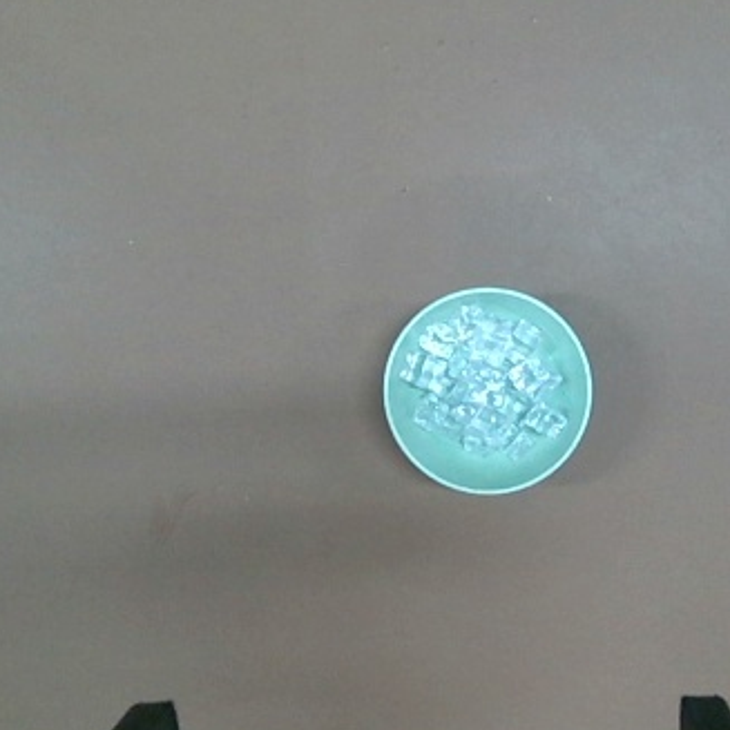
How much is the width of the bowl seen at (405,423)? [centimetres] Round it. Spell it out.
Answer: fourteen centimetres
Looking at the picture, what's the actual width of the ice seen at (487,387)? [centimetres] Round it. Spell it out.
Answer: ten centimetres
What's the z-distance of the bowl seen at (405,423) from the camera? [centimetres] Round it. Spell it out.
Answer: fifty-eight centimetres
How far off is the ice seen at (487,387) from whoever took this picture? [centimetres] Round it. Spell it out.
Answer: fifty-eight centimetres
